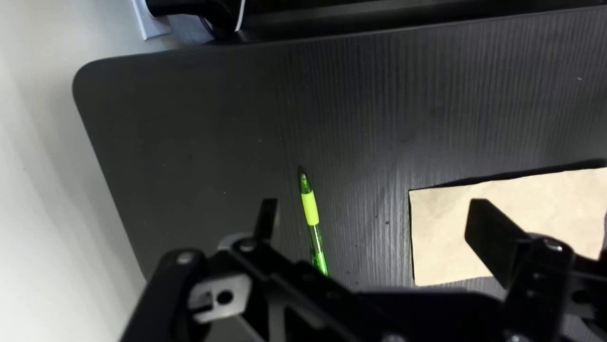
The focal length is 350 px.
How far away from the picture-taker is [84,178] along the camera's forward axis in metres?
0.40

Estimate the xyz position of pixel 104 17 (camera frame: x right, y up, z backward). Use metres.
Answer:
(-0.256, 0.195, -0.441)

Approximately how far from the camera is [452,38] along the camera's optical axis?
248 millimetres

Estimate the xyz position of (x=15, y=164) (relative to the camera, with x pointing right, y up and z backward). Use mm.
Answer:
(-269, 7, -322)

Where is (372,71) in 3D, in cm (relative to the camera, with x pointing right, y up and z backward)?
(5.0, 7.4, -25.8)

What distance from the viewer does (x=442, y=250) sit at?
13.01 inches

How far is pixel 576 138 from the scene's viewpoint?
28.1 centimetres

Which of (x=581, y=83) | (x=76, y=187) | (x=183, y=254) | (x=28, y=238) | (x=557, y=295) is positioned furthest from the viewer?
(x=76, y=187)

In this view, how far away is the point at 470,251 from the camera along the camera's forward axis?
0.33m

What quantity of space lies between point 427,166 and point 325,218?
0.327 feet

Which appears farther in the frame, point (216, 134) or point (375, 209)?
point (375, 209)

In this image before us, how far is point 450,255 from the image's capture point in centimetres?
33.3

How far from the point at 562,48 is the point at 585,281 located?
209 millimetres

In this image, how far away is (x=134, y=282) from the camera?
0.48 m

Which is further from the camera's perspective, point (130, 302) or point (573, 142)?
point (130, 302)

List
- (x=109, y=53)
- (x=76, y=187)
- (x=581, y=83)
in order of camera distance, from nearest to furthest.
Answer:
(x=581, y=83), (x=76, y=187), (x=109, y=53)

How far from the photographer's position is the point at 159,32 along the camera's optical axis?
1.830 ft

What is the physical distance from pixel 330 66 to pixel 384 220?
14.7cm

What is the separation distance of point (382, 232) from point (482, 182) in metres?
0.10

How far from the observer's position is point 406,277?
13.71 inches

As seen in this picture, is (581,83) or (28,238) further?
(28,238)

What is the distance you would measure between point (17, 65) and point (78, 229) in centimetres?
17.6
